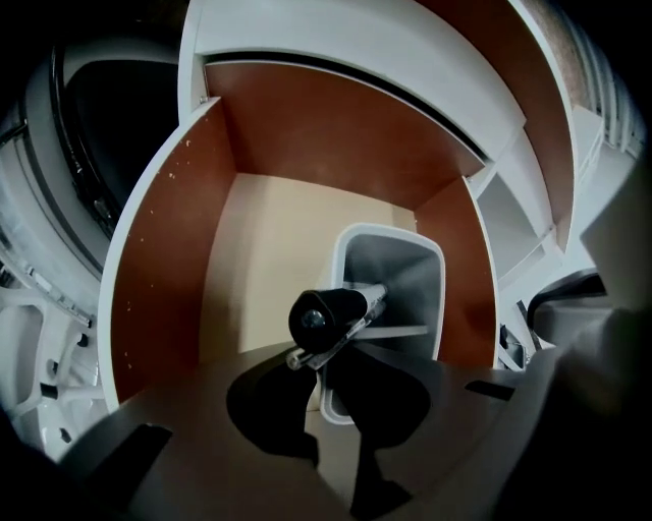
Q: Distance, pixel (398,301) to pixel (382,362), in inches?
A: Somewhere around 3.4 in.
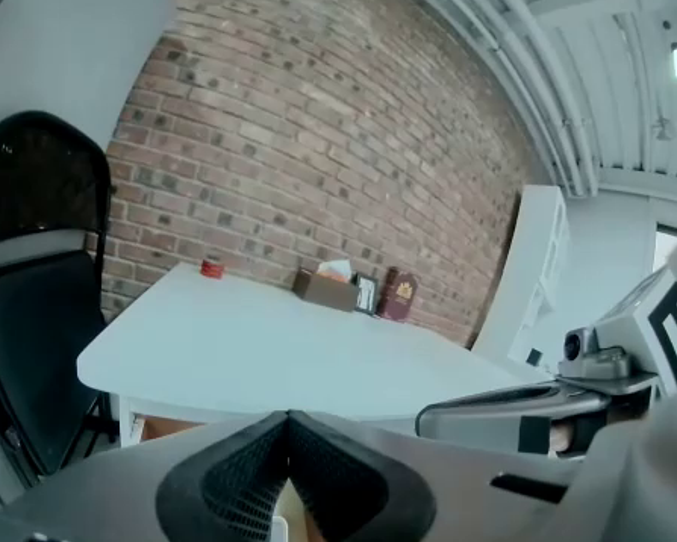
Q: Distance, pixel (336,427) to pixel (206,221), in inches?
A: Somewhere around 28.1 in.
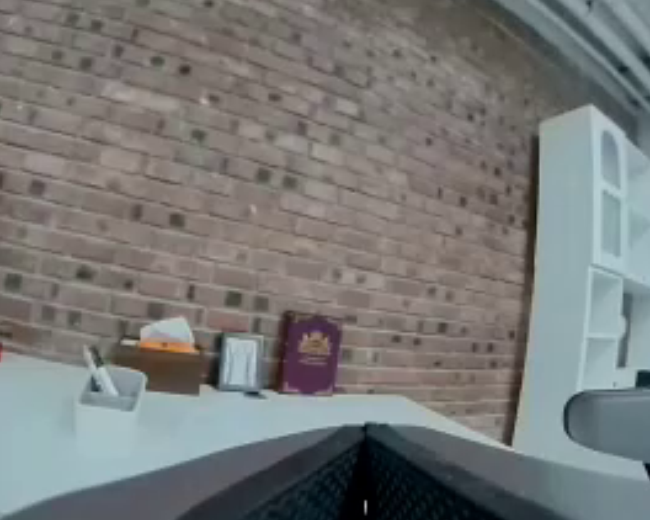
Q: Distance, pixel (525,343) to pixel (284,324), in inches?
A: Somewhere around 40.9 in.
